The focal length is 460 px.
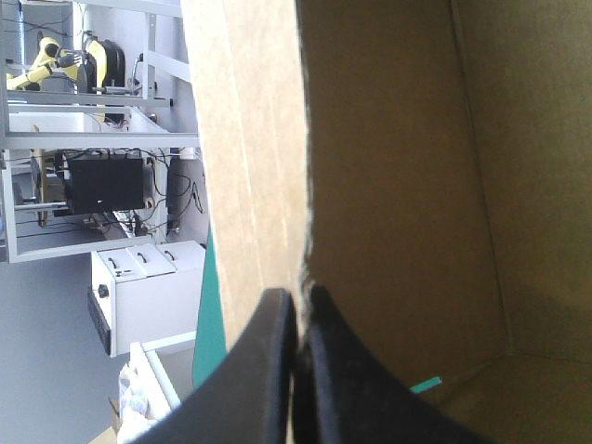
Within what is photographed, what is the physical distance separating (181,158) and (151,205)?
632mm

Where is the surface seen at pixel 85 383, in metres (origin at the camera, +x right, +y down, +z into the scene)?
(-1.540, 1.181, 3.458)

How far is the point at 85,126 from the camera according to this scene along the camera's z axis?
16.499ft

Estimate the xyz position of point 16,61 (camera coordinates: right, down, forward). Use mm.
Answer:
(-3038, -1747, 4943)

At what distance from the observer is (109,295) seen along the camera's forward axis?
305.8 cm

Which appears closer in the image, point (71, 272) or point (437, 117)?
point (437, 117)

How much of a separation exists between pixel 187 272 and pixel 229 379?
3.362 metres

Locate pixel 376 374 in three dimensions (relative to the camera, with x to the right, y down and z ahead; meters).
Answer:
(0.013, 0.025, 0.078)

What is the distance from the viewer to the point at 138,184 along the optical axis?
4.412 metres

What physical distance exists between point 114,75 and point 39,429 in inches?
139.60

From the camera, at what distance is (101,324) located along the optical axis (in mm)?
3206

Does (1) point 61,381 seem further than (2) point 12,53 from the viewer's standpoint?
No

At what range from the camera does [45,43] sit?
491.2 centimetres

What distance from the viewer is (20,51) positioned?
492.1 cm

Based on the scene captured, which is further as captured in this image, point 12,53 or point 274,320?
point 12,53

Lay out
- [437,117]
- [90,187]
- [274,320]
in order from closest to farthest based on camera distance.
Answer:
[274,320]
[437,117]
[90,187]

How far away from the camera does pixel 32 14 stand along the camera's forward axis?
16.029 ft

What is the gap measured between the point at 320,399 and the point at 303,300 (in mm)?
37

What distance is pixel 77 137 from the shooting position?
214.3 centimetres

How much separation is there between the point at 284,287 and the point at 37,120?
5.358 meters

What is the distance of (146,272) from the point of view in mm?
3198

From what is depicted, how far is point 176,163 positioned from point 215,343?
4047 millimetres

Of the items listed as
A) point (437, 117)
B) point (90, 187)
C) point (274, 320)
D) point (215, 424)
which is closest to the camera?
point (215, 424)
